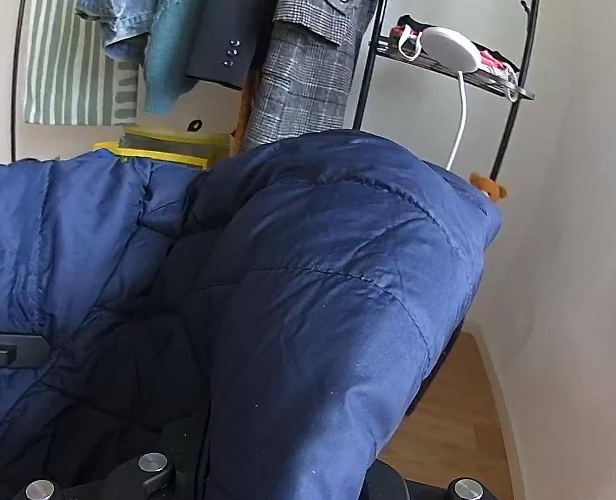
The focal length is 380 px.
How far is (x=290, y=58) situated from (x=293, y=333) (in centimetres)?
55.6

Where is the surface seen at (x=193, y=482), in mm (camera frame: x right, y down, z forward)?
(-24, 51, 67)

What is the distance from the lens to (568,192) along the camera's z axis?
0.95 meters

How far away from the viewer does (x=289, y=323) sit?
9.6 centimetres

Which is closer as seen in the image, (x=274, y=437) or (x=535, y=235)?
(x=274, y=437)

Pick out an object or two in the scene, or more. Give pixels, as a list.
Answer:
- black wire shelf [507,86]

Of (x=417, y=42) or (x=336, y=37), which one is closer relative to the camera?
(x=336, y=37)

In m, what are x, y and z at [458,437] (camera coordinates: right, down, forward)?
(0.435, 0.498, 0.879)

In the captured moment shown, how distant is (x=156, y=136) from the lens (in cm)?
87.7

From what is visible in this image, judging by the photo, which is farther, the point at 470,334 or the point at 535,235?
the point at 470,334

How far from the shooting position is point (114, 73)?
2.572ft

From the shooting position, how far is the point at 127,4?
19.60 inches

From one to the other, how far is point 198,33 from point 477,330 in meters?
1.36

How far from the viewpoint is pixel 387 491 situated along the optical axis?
0.07 meters

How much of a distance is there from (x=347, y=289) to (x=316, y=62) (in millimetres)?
574

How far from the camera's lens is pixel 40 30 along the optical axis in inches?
28.67

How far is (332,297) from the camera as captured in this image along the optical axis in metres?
0.10

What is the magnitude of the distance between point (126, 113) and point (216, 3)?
48.4 centimetres
